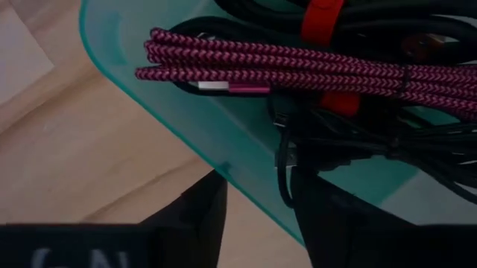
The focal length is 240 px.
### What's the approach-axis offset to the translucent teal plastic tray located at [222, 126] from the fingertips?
around 0.050 m

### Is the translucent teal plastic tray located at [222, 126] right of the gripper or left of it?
left

